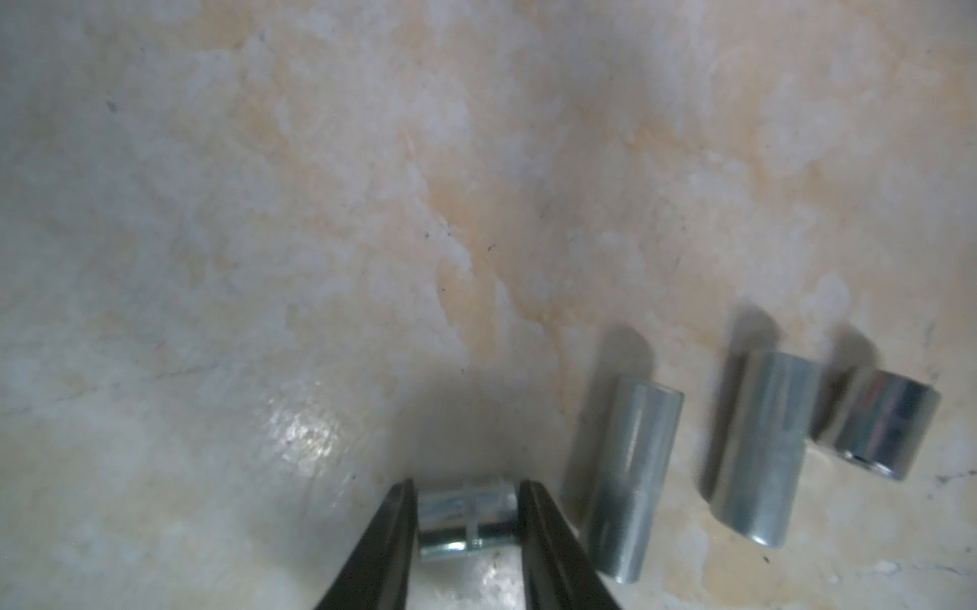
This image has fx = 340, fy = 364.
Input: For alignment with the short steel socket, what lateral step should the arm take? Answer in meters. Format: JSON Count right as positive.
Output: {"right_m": -0.003}
